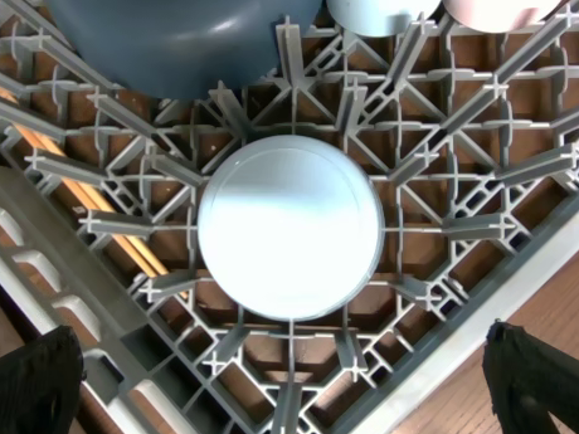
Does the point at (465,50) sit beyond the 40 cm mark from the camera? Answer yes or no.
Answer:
No
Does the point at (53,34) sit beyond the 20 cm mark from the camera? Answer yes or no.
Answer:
Yes
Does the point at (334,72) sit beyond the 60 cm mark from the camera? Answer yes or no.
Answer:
No
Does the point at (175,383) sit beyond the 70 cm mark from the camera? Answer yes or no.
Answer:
No
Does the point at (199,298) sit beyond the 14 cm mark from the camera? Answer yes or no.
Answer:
Yes
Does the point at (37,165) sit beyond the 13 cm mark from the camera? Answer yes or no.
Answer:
Yes
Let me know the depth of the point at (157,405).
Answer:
The distance from the camera to the point at (157,405) is 24.3 cm.
